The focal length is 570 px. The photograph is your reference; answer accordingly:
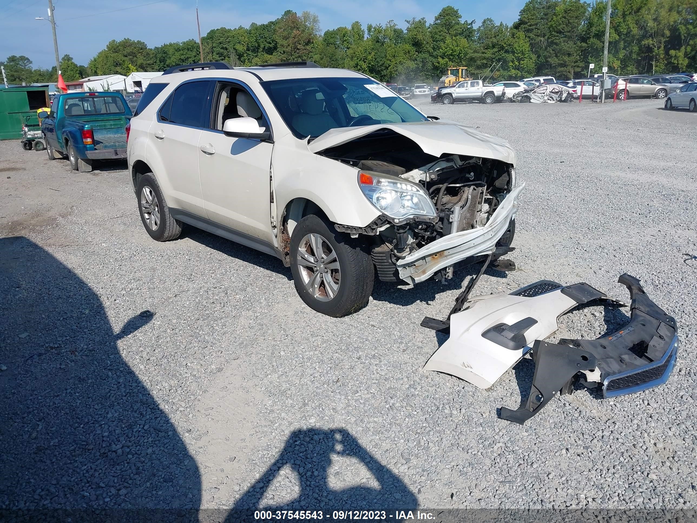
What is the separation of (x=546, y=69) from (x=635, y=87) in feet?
127

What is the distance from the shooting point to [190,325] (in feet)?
15.9

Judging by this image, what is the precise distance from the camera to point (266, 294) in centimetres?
542

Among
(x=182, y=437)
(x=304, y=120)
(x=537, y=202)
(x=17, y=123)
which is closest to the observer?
(x=182, y=437)

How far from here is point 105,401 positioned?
3760mm

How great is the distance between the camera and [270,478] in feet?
9.95

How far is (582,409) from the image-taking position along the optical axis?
3.53 metres

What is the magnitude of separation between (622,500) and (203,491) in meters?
2.10

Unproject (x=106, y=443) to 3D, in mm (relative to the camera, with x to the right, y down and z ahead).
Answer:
(-1415, 1064, 3330)

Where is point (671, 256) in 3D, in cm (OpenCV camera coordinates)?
(345, -5, 609)

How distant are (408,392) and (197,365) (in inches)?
62.3

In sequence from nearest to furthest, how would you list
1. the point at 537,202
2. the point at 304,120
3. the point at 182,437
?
the point at 182,437 < the point at 304,120 < the point at 537,202

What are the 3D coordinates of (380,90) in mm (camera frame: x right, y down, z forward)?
(339, -1811, 6023)

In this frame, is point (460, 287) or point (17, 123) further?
point (17, 123)

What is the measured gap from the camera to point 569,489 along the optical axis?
289 centimetres

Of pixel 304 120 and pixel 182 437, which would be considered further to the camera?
pixel 304 120

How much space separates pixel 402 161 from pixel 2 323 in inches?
148

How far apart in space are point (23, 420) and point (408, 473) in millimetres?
2419

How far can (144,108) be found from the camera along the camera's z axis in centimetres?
698

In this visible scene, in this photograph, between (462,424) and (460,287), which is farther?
(460,287)

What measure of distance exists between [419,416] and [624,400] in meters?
1.31

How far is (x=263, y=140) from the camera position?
5.12 m

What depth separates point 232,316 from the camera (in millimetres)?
4980
